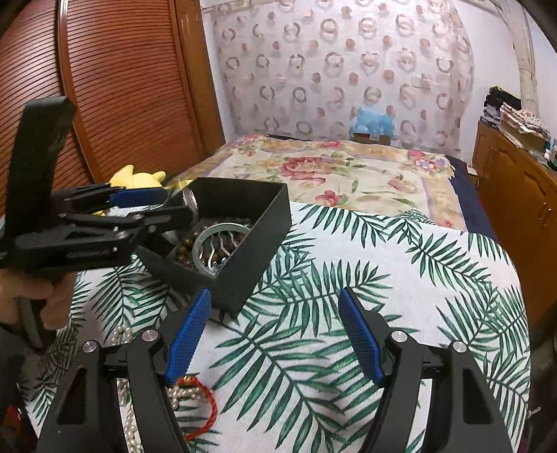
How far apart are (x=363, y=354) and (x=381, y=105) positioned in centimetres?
201.8

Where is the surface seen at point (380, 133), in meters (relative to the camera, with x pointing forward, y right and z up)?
(1.562, 0.822, 0.748)

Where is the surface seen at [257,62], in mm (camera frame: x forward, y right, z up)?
(1675, -184, 1528)

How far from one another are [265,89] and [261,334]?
85.43 inches

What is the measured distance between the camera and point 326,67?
4.998 ft

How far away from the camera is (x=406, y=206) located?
0.735 m

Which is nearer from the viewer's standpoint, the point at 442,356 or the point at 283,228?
the point at 442,356

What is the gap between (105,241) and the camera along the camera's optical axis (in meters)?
0.098

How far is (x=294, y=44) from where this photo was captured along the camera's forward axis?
57.73 inches

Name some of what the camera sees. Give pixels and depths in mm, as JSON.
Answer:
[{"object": "box", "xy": [254, 240], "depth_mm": 185}]

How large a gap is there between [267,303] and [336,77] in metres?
1.972

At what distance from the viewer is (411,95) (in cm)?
137.4

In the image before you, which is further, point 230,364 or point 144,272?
point 144,272

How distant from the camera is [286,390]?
128 mm

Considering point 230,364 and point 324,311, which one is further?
point 324,311

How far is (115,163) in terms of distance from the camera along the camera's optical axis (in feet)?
2.613

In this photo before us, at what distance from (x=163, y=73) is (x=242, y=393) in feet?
4.479

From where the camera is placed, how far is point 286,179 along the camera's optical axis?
3.221ft
